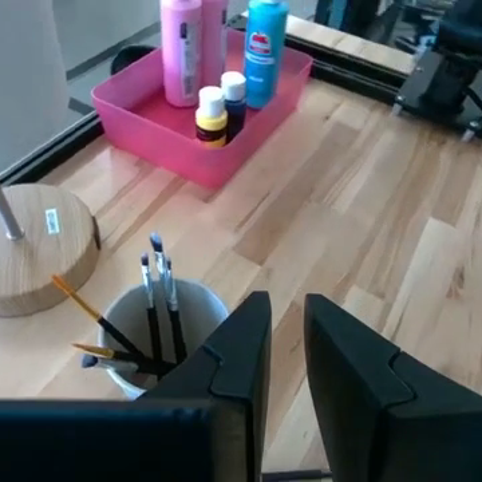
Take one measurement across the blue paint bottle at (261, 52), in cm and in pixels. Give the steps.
True size: about 4.5 cm
Endpoints: (245, 51), (279, 55)
Size in pixels = sqrt((279 - 245)^2 + (55 - 51)^2) = 34 px
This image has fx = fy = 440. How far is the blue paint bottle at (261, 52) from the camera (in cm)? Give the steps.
Distance from the camera = focal length * true size / size in pixels = 440 * 4.5 / 34 = 58.2 cm
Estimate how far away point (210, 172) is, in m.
0.489
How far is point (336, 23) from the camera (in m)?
1.809
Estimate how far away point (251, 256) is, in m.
0.452
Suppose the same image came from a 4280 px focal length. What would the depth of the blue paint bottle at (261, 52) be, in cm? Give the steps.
Distance from the camera = focal length * true size / size in pixels = 4280 * 4.5 / 34 = 566.5 cm
